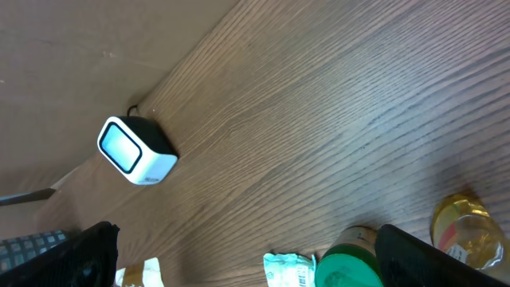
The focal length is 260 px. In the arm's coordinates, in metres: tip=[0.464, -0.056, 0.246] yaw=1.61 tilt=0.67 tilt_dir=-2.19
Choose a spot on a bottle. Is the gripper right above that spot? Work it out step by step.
Bottle: at (466, 232)
Going straight down, the gripper lands at: (364, 165)
Offset right in the image ≈ 0.088 m
Offset up in the image ≈ -0.039 m
Image right, in the arm's axes = (cos(yaw), sin(yaw)) = (cos(1.61), sin(1.61)) = (-0.039, 0.999)
Image up, in the arm's axes = (-sin(yaw), cos(yaw)) = (-0.999, -0.039)
Move = offset right * image right + offset up * image up = 0.088 * (-0.039, 0.999) + (-0.039) * (-0.999, -0.039) = (0.036, 0.089) m
Goal = tip + move = (0.464, -0.056) + (0.036, 0.089) = (0.500, 0.033) m
Length of the move = sqrt(0.036^2 + 0.089^2) = 0.096 m
Lined up (within 0.02 m)? 0.096 >= 0.02, so no
